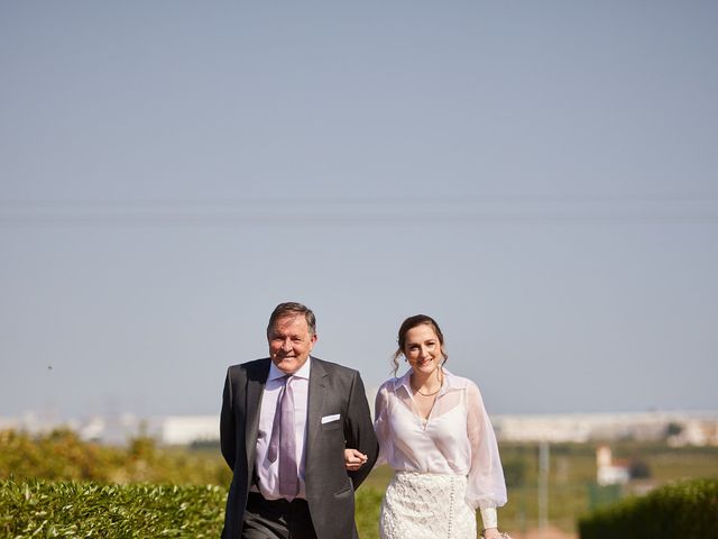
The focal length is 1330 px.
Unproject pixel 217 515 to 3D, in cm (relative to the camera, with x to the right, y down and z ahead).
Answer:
(-126, 219, 1184)

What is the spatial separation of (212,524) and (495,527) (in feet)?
13.6

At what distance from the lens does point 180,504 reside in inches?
418

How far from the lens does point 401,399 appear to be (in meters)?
8.33

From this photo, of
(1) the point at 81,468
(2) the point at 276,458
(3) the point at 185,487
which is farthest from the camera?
(1) the point at 81,468

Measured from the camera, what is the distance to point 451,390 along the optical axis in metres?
8.23

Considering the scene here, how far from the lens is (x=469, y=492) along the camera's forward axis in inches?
321

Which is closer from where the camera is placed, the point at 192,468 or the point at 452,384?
the point at 452,384

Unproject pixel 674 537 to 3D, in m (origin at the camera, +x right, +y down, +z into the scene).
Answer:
(4.28, 3.62, 18.03)

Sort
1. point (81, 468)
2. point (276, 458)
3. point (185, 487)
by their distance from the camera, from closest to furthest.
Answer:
point (276, 458) → point (185, 487) → point (81, 468)

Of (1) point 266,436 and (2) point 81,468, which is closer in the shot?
(1) point 266,436

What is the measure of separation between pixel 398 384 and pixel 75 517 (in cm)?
213

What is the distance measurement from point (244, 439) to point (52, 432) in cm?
2184

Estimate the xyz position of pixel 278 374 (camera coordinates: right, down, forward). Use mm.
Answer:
(-459, 600, 7617)

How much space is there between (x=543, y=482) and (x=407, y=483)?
54.9 metres

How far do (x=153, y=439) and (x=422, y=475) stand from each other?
862 inches

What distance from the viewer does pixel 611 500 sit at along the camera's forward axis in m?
47.7

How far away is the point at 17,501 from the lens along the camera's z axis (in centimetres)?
715

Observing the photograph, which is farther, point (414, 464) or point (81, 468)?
point (81, 468)

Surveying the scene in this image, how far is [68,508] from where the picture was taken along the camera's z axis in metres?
7.82

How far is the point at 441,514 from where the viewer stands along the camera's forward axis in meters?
8.05

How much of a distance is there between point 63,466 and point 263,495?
64.8ft

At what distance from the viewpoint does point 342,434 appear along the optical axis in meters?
7.69
